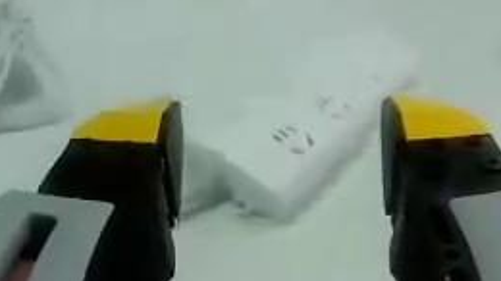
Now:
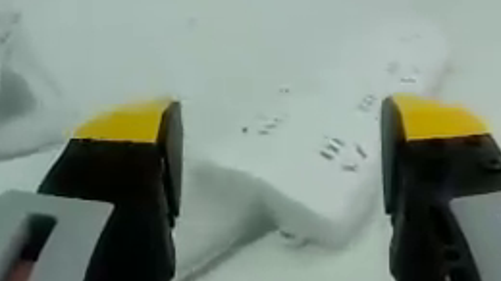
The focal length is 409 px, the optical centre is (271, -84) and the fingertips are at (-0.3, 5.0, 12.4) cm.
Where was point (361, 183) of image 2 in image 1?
[309, 166]
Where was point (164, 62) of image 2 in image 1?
[165, 67]
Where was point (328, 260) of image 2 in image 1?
[276, 230]
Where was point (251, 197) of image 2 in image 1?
[213, 174]
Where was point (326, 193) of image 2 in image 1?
[277, 170]
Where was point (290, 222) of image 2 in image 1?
[242, 194]
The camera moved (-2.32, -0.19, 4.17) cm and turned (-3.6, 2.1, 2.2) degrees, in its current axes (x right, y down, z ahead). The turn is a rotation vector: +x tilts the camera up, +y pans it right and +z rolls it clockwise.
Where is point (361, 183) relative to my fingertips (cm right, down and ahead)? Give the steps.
Match in image 1: (309, 166)
Lens distortion: too large to triangulate
Depth ≈ 16.3 cm
Right of the camera ≈ 4.3 cm
Down from the camera ≈ 12.9 cm
Offset = (right, down, depth) − fingertips = (4.3, 12.9, 16.3) − (-0.3, 5.0, 12.4) = (4.6, 7.9, 3.9) cm
Would the fingertips close on that exact spot? no
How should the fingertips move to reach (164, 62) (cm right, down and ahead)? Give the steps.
Match in image 1: (165, 67)
Lens distortion: too large to triangulate
Depth ≈ 31.4 cm
Right of the camera ≈ -8.8 cm
Down from the camera ≈ 12.1 cm
Offset = (right, down, depth) − fingertips = (-8.8, 12.1, 31.4) − (-0.3, 5.0, 12.4) = (-8.5, 7.1, 19.0) cm
Would the fingertips close on that exact spot? no
